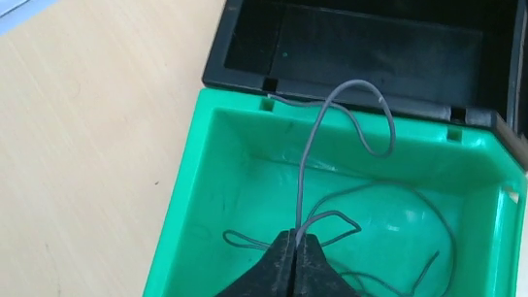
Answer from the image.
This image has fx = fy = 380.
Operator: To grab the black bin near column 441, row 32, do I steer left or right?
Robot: right
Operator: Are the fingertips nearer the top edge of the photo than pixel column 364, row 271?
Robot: yes
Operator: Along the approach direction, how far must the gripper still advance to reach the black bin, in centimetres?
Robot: 17.6 cm
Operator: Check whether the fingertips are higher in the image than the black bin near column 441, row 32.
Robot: no
